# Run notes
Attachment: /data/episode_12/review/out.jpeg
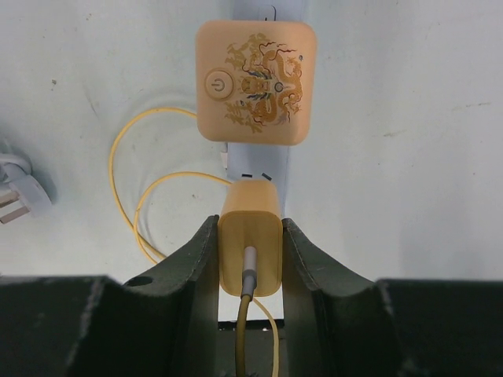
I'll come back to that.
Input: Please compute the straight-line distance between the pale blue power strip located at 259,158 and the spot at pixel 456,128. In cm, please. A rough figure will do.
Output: I'd say 14 centimeters.
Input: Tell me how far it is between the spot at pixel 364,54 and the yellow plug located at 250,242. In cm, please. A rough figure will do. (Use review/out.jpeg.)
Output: ~16 centimeters
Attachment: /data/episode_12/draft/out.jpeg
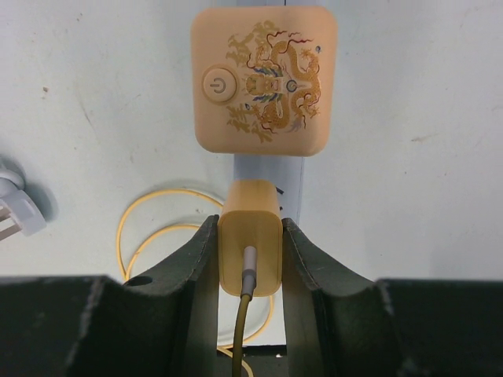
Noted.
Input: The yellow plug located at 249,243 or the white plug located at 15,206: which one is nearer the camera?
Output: Looks like the yellow plug.
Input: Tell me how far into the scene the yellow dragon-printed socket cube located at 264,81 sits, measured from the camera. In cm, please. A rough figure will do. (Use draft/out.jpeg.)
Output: About 12 centimeters.
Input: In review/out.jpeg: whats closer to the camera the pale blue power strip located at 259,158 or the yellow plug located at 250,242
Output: It's the yellow plug.
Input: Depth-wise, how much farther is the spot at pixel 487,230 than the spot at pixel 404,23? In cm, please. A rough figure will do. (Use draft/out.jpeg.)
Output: I'd say 3 centimeters.
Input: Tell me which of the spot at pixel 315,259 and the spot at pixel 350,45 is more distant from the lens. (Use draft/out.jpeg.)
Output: The spot at pixel 350,45 is further away.
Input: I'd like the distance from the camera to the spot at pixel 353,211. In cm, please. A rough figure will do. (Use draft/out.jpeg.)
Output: Around 22 centimeters.
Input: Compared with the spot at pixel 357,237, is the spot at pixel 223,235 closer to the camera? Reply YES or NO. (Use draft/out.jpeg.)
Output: YES
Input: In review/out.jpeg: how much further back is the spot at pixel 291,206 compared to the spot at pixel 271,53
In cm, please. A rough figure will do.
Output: 12 centimeters.
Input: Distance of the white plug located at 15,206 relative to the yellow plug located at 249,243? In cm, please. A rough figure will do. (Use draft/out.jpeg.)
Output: My estimate is 21 centimeters.
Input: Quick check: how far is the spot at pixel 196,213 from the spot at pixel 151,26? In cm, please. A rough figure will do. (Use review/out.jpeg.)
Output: It's about 15 centimeters.
